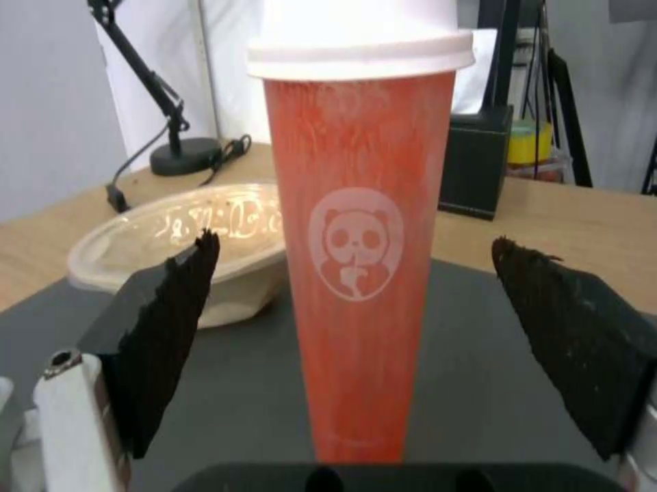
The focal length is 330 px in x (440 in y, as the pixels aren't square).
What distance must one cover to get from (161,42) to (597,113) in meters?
2.861

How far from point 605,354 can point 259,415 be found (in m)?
0.205

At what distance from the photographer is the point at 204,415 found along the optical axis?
236 millimetres

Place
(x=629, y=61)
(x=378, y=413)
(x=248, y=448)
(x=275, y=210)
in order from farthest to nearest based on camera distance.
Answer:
(x=629, y=61) > (x=275, y=210) > (x=248, y=448) > (x=378, y=413)

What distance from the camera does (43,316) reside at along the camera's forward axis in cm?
33.1

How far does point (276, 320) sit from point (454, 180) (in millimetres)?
287

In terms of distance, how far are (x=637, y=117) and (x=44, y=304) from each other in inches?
125.83

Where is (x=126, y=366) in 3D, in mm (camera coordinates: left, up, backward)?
(43, -19, -70)

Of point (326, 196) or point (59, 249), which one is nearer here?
point (326, 196)

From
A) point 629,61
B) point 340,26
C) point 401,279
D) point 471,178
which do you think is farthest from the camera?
point 629,61

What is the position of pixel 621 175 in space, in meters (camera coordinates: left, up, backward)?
(-2.149, 0.389, -2.421)

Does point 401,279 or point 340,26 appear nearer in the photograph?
point 340,26

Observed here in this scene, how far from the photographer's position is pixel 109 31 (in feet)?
2.177

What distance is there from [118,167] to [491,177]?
1.093 metres

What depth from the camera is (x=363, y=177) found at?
11.1cm

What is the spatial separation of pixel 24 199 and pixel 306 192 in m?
1.087

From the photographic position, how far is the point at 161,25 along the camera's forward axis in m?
0.824

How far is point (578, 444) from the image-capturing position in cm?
20.4

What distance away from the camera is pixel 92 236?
0.292 metres

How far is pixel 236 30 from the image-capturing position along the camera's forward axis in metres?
0.769

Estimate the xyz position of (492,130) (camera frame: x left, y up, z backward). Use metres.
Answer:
(-0.203, 0.109, -0.414)

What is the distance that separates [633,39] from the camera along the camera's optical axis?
7.192 feet

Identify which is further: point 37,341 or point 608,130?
point 608,130
